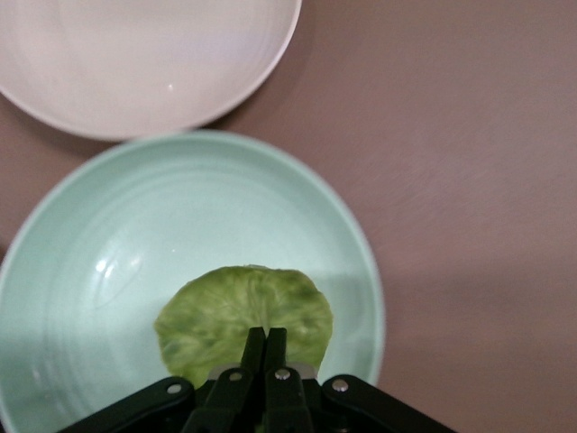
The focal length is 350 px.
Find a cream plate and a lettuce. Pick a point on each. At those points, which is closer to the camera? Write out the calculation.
Cream plate: pixel (144, 53), depth ≈ 21.8 cm
Lettuce: pixel (225, 317), depth ≈ 15.2 cm
Compare the depths: 15.2 < 21.8
Closer: lettuce
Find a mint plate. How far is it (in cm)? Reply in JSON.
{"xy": [180, 216], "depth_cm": 20.6}
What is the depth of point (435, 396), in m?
0.207
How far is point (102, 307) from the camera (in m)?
0.197
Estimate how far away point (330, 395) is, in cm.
10.4
